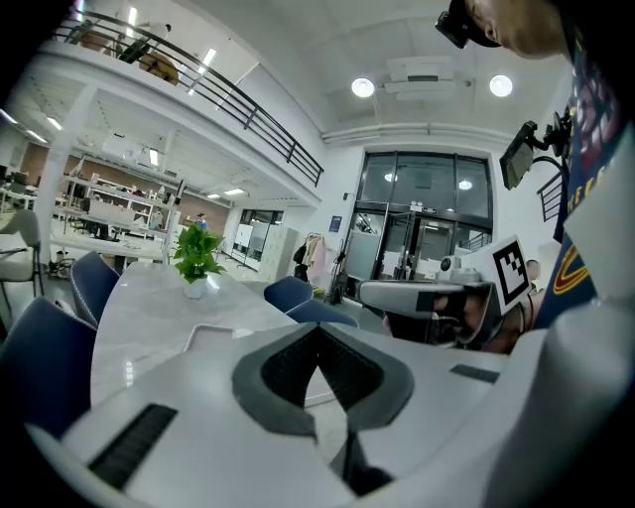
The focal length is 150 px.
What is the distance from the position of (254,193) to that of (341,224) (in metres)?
3.335

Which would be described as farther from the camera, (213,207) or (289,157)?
(213,207)

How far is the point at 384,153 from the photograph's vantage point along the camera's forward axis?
153.86 inches

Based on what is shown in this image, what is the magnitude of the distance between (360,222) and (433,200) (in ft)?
6.473

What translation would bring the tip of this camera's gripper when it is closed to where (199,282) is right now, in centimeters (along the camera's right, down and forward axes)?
(-48.3, 7.4, 40.2)

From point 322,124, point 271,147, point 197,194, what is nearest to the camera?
point 271,147

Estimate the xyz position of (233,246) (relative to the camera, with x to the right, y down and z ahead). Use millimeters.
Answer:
(-3478, -183, 5784)

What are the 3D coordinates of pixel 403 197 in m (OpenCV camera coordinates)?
(2.258, -1.396, 3.518)

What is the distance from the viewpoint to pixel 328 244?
398.6cm

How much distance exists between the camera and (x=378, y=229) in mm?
3701

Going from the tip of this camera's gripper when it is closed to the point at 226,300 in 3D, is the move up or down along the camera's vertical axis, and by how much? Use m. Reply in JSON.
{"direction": "down", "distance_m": 0.172}

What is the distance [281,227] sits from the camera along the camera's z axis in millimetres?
4411

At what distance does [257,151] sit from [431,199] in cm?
409.9

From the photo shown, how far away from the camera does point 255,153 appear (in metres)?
2.468

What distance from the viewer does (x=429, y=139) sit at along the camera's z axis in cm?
284.8

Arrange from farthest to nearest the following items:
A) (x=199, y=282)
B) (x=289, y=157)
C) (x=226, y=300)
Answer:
(x=289, y=157), (x=226, y=300), (x=199, y=282)

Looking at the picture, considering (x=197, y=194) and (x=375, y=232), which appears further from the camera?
(x=197, y=194)

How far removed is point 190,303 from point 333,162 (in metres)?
5.098

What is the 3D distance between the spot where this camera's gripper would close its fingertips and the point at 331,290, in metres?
3.584

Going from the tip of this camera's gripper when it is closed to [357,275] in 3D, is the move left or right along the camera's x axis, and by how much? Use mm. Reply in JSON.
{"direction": "right", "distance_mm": 1032}

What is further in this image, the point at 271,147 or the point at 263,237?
the point at 263,237

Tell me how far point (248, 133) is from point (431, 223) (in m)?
4.331

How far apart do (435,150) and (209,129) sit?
509.2 cm

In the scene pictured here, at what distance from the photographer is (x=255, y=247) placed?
5395 mm

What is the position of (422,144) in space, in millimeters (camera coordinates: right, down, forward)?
(2751, -2804, 2973)

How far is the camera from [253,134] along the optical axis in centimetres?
240.4

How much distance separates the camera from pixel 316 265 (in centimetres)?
371.0
